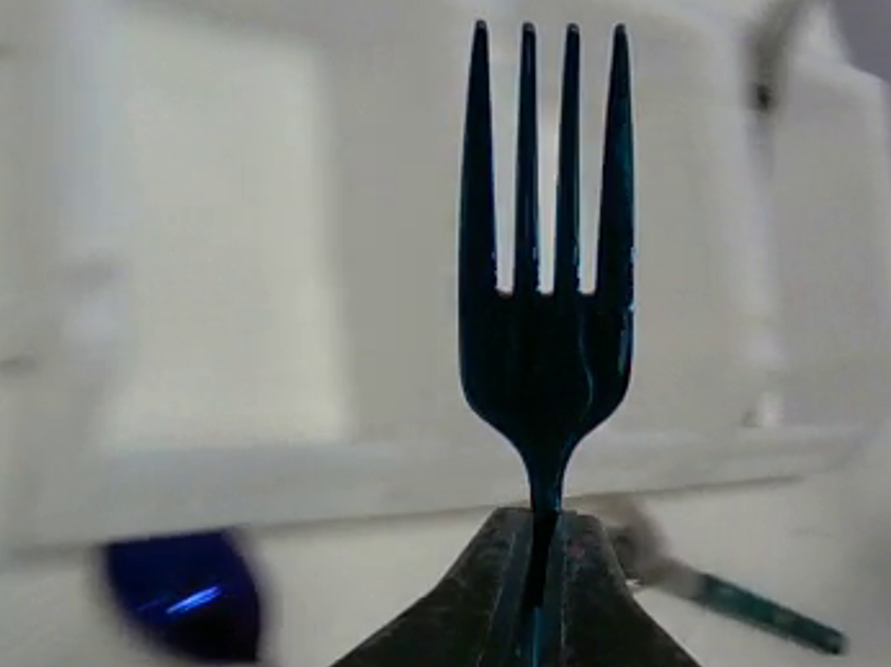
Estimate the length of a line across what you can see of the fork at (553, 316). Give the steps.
Actual size ≈ 2.3 cm
Edge pixels: (459, 316), (632, 316)
Apparent size = 632 − 459 = 173 px
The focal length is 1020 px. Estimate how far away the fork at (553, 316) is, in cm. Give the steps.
Distance from the camera = focal length × actual size / apparent size = 1020 × 2.3 / 173 = 13.6 cm
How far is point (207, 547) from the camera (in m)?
0.294
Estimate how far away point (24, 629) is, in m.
0.268
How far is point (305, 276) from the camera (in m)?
0.338
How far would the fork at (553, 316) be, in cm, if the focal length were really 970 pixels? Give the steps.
Distance from the camera = focal length × actual size / apparent size = 970 × 2.3 / 173 = 12.9 cm
